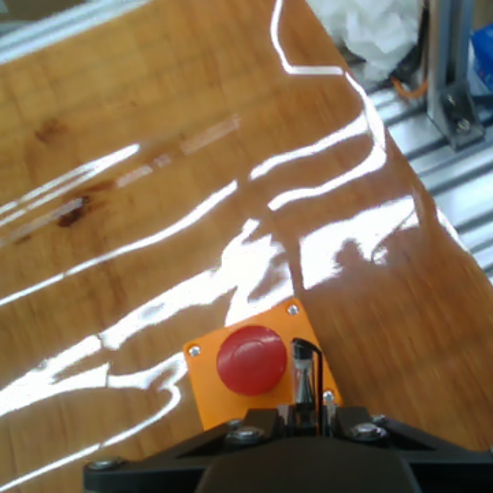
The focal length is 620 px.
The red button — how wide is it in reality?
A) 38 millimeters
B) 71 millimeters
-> A) 38 millimeters
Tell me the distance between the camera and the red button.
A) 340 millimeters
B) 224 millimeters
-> A) 340 millimeters
